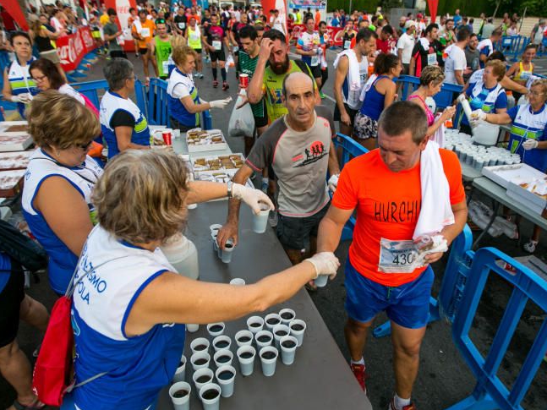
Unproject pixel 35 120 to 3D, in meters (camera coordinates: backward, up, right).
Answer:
(-2.27, 0.48, -1.35)

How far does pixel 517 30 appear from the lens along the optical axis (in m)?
21.8

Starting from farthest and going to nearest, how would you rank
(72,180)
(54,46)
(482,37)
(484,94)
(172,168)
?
1. (482,37)
2. (54,46)
3. (484,94)
4. (72,180)
5. (172,168)

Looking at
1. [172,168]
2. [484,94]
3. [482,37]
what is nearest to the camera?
[172,168]

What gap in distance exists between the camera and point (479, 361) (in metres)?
2.33

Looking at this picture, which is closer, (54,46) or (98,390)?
(98,390)

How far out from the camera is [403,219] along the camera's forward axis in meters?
2.24

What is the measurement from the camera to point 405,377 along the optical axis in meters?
2.48

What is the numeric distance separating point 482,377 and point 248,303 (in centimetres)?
185

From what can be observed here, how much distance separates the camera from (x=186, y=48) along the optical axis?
5.34 metres

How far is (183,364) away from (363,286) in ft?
4.07

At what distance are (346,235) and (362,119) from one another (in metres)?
1.93

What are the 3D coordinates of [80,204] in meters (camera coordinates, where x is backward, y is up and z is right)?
(-2.31, 0.00, -1.13)

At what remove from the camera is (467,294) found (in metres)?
2.37

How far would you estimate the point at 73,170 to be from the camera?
7.86ft

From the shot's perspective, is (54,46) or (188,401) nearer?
(188,401)

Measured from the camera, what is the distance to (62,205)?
7.39 feet

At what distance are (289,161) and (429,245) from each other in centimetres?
147

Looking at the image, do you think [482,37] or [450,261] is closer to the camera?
[450,261]

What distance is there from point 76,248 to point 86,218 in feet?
0.62

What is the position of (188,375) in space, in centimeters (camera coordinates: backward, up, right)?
(-192, -89, -43)

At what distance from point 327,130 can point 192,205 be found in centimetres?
138

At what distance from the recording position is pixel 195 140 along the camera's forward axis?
16.1ft
